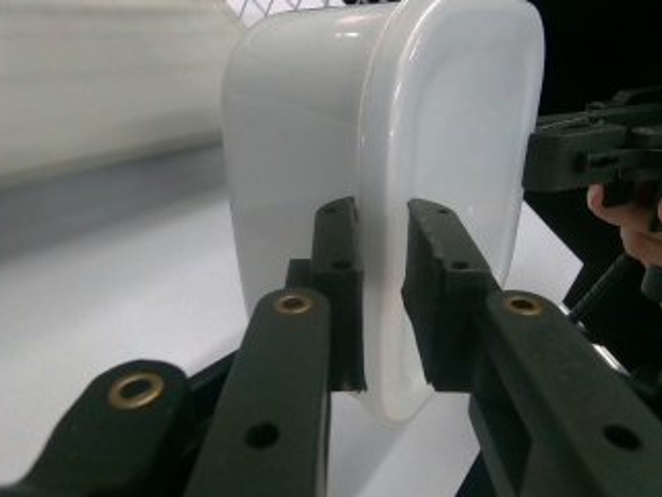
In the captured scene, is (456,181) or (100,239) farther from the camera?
(100,239)

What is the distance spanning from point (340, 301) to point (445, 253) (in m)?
0.023

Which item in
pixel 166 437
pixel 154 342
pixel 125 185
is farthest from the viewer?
pixel 125 185

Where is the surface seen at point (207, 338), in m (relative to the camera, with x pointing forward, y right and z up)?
(0.258, -0.069, -0.051)

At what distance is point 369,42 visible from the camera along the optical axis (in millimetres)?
119

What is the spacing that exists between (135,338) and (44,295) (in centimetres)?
4.8

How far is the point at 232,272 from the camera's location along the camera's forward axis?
0.950ft

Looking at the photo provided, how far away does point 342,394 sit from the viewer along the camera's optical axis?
0.279m

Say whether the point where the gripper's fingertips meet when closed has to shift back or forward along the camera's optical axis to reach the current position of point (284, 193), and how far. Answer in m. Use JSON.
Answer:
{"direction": "forward", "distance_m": 0.050}

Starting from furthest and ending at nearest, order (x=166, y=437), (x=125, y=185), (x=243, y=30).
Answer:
(x=243, y=30)
(x=125, y=185)
(x=166, y=437)

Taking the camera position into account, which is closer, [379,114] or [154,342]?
[379,114]

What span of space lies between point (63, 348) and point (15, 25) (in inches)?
8.49

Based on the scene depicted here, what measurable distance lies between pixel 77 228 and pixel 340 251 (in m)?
0.219

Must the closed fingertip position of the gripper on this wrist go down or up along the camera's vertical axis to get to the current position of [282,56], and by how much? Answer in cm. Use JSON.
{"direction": "up", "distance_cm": 5.6}

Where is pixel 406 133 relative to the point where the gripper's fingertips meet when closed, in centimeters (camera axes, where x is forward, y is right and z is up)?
(0.5, 0.9, 2.4)

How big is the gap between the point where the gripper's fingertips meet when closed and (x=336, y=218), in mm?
9

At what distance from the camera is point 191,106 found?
0.331 meters

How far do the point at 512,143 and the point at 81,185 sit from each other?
0.239 m

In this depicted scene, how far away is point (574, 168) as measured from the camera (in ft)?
0.586

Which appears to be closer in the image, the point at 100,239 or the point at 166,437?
the point at 166,437

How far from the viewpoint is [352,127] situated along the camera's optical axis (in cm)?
12.1

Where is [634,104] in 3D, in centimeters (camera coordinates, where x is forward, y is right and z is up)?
(22.2, 15.6, 7.4)

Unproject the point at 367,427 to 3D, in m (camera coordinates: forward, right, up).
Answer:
(0.274, 0.022, -0.110)

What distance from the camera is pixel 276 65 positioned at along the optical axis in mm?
144

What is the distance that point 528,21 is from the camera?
157mm

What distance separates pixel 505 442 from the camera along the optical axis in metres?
0.070

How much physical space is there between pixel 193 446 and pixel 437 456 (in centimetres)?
26.5
